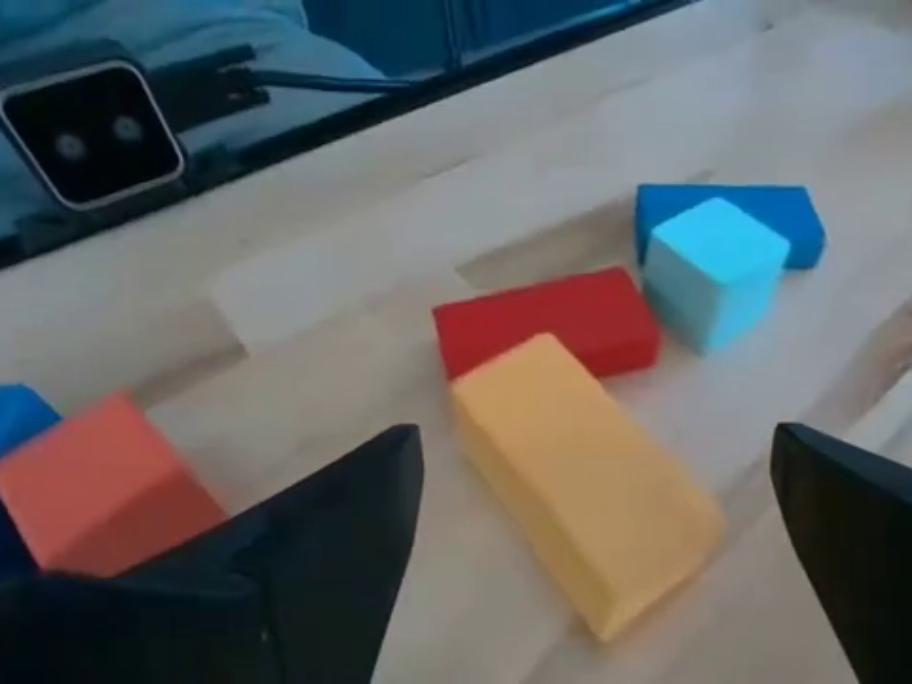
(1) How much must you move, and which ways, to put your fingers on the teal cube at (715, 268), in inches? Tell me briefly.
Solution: The teal cube at (715, 268) is 1.4 inches to the right, 0.6 inches up and 2.7 inches forward.
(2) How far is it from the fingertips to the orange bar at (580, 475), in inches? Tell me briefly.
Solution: Close to 1.0 inches.
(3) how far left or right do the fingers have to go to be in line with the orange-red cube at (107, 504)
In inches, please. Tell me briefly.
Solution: About 4.0 inches to the left.
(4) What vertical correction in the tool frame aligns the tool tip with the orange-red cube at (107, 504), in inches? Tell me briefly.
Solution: You need 0.8 inches down.
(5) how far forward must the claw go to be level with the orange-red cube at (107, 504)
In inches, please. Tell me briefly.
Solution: Something like 0.5 inches.
